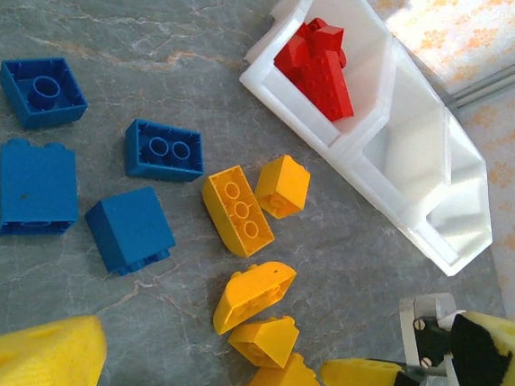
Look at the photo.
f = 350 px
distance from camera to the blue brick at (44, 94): 0.203 m
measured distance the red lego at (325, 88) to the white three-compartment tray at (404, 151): 0.179 m
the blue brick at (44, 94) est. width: 0.036 m
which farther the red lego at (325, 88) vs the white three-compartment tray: the white three-compartment tray
